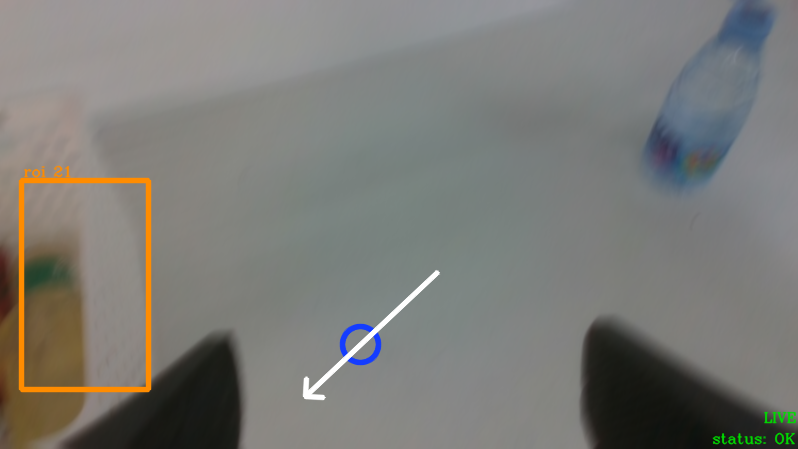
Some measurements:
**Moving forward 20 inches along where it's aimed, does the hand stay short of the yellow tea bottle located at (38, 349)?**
No

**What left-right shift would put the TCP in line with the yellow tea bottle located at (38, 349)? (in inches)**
8.9 inches to the left

